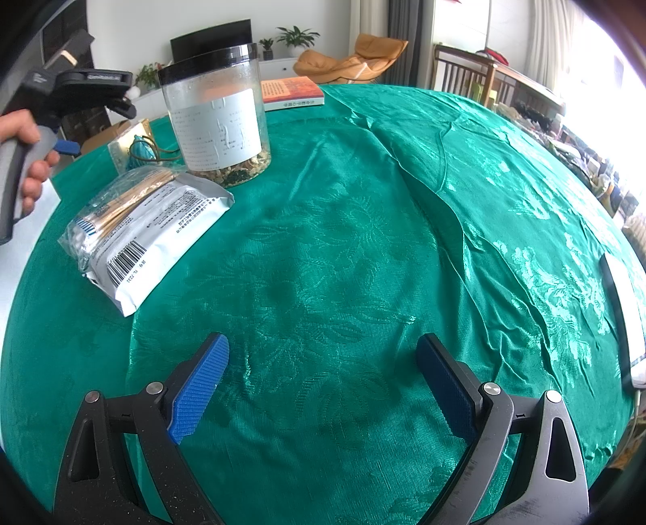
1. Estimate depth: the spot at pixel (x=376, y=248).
Approx. 152 mm.
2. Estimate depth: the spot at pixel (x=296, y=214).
Approx. 175 mm.
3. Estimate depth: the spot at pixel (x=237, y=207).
Approx. 183 mm.
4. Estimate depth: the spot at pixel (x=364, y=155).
Approx. 225 mm.
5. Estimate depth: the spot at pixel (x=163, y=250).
Approx. 139 mm.
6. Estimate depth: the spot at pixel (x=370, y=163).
Approx. 217 mm.
